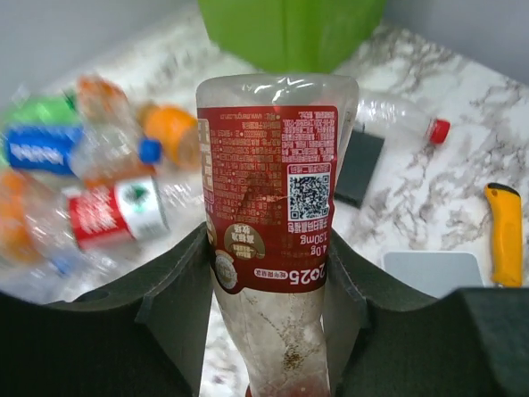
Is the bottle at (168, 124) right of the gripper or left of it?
Left
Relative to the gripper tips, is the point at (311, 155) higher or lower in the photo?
Higher
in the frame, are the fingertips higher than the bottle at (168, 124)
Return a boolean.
False
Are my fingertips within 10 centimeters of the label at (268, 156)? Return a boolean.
True
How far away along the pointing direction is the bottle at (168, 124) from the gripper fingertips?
Roughly 0.256 meters
